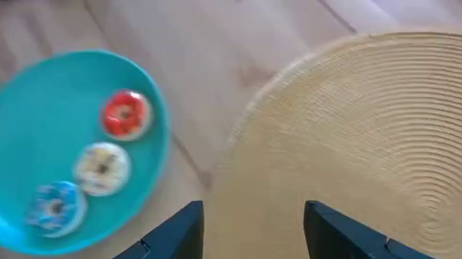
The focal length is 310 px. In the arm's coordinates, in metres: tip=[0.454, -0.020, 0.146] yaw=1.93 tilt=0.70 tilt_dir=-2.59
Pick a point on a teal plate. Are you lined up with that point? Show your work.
Teal plate: at (38, 123)
Where the gripper would land if lowered vertically: (274, 248)
Offset right in the picture ~ -0.230 m
Offset up in the picture ~ 0.123 m
Picture right, in the arm's axes = (cos(yaw), sin(yaw)) = (cos(1.93), sin(1.93)) = (-0.352, 0.936)
Picture up, in the arm's axes = (-sin(yaw), cos(yaw)) = (-0.936, -0.352)
Move = offset right * picture right + offset up * picture up = -0.230 * (-0.352, 0.936) + 0.123 * (-0.936, -0.352) = (-0.034, -0.259) m
New position = tip + move = (0.454, -0.020) + (-0.034, -0.259) = (0.420, -0.279) m
Length of the move = sqrt((-0.034)**2 + (-0.259)**2) = 0.261 m
Lined up (within 0.02 m)? 0.261 >= 0.02, so no
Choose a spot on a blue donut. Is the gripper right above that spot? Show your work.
Blue donut: at (58, 208)
Where the gripper would land if lowered vertically: (274, 248)
Offset right in the picture ~ -0.181 m
Offset up in the picture ~ 0.033 m
Picture right, in the arm's axes = (cos(yaw), sin(yaw)) = (cos(1.93), sin(1.93)) = (-0.352, 0.936)
Picture up, in the arm's axes = (-sin(yaw), cos(yaw)) = (-0.936, -0.352)
Move = offset right * picture right + offset up * picture up = -0.181 * (-0.352, 0.936) + 0.033 * (-0.936, -0.352) = (0.033, -0.181) m
New position = tip + move = (0.454, -0.020) + (0.033, -0.181) = (0.487, -0.201) m
Length of the move = sqrt(0.033**2 + (-0.181)**2) = 0.184 m
Lined up (within 0.02 m)? 0.184 >= 0.02, so no
